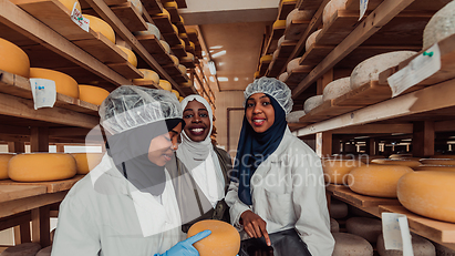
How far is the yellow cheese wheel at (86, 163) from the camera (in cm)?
158.7
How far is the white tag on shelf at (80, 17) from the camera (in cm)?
117.9
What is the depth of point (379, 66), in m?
1.086
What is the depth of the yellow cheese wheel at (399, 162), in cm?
131.0
